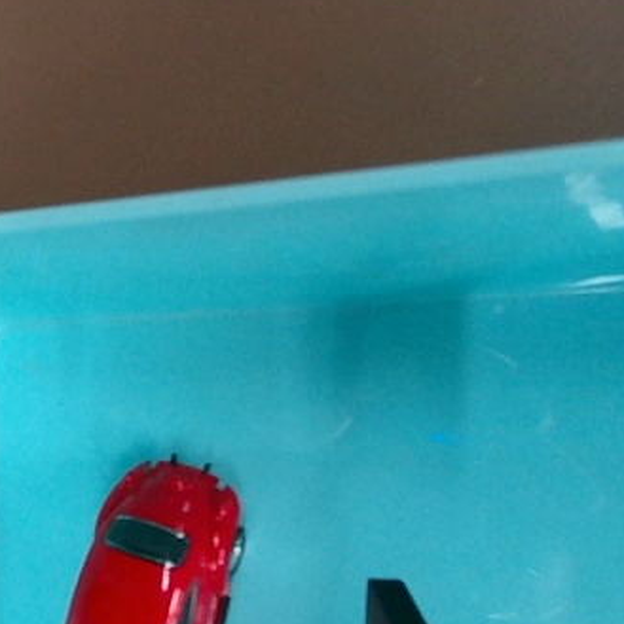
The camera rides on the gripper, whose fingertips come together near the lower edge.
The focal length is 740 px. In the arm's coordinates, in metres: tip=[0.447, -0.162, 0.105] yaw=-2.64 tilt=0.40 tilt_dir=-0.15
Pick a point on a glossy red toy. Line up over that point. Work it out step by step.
Glossy red toy: pixel (152, 594)
Spot straight below the gripper: (262, 528)
Offset right in the picture ≈ -0.025 m
Offset up in the picture ≈ -0.015 m
Picture right, in the arm's axes = (cos(yaw), sin(yaw)) = (cos(-2.64), sin(-2.64)) = (-0.877, -0.481)
Picture up, in the arm's axes = (-sin(yaw), cos(yaw)) = (0.481, -0.877)
Move = offset right * picture right + offset up * picture up = -0.025 * (-0.877, -0.481) + (-0.015) * (0.481, -0.877) = (0.015, 0.025) m
New position = tip + move = (0.447, -0.162) + (0.015, 0.025) = (0.462, -0.137) m
Length of the move = sqrt(0.015^2 + 0.025^2) = 0.029 m
Lined up already (within 0.02 m)? 0.029 >= 0.02, so no
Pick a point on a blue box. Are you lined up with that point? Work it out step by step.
Blue box: pixel (501, 382)
Spot straight below the gripper: (262, 528)
Offset right in the picture ≈ 0.082 m
Offset up in the picture ≈ 0.049 m
Picture right, in the arm's axes = (cos(yaw), sin(yaw)) = (cos(-2.64), sin(-2.64)) = (-0.877, -0.481)
Picture up, in the arm's axes = (-sin(yaw), cos(yaw)) = (0.481, -0.877)
Move = offset right * picture right + offset up * picture up = 0.082 * (-0.877, -0.481) + 0.049 * (0.481, -0.877) = (-0.048, -0.082) m
New position = tip + move = (0.447, -0.162) + (-0.048, -0.082) = (0.399, -0.244) m
Length of the move = sqrt((-0.048)^2 + (-0.082)^2) = 0.095 m
Lined up (within 0.02 m)? 0.095 >= 0.02, so no
